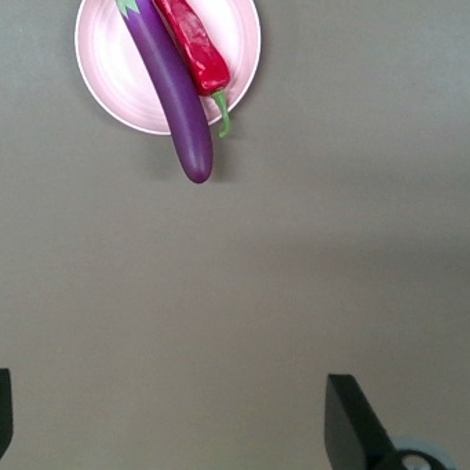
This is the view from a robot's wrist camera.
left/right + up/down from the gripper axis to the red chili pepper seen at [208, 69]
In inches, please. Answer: Right 0.6in, up 6.5in
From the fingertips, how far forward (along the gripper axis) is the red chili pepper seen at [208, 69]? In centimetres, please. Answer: 40.1cm
